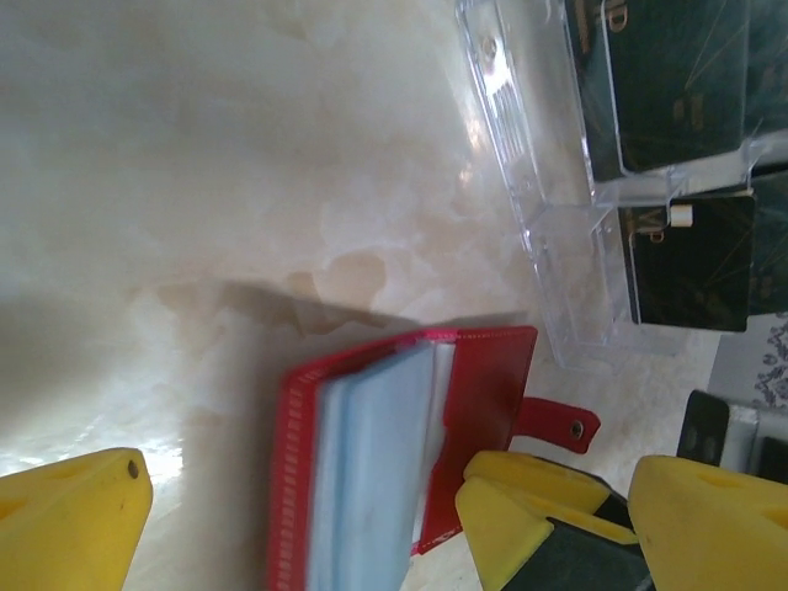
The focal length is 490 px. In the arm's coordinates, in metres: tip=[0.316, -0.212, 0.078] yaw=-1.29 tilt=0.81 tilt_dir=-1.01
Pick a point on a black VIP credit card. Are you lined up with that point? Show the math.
Black VIP credit card: pixel (687, 249)
Where the gripper would land if lowered straight down: (230, 381)
Error right in the picture ≈ 0.204 m
Error up in the picture ≈ 0.023 m
Picture right, in the arm's axes = (cos(yaw), sin(yaw)) = (cos(-1.29), sin(-1.29)) = (0.277, -0.961)
Picture up, in the arm's axes = (-sin(yaw), cos(yaw)) = (0.961, 0.277)
Move = error right · picture right + error up · picture up = 0.204 · (0.277, -0.961) + 0.023 · (0.961, 0.277) = (0.079, -0.190) m
Goal = tip + move = (0.316, -0.212) + (0.079, -0.190) = (0.395, -0.402) m
Distance to move = √(0.079² + (-0.190)²) = 0.206 m
Lined up (within 0.02 m)? 0.206 ≥ 0.02, so no
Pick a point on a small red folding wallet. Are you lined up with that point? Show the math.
Small red folding wallet: pixel (384, 421)
Where the gripper would land if lowered straight down: (230, 381)
Error right in the picture ≈ 0.039 m
Error up in the picture ≈ -0.019 m
Picture right, in the arm's axes = (cos(yaw), sin(yaw)) = (cos(-1.29), sin(-1.29)) = (0.277, -0.961)
Picture up, in the arm's axes = (-sin(yaw), cos(yaw)) = (0.961, 0.277)
Move = error right · picture right + error up · picture up = 0.039 · (0.277, -0.961) + (-0.019) · (0.961, 0.277) = (-0.007, -0.043) m
Goal = tip + move = (0.316, -0.212) + (-0.007, -0.043) = (0.309, -0.255) m
Distance to move = √((-0.007)² + (-0.043)²) = 0.044 m
Lined up (within 0.02 m)? 0.044 ≥ 0.02, so no
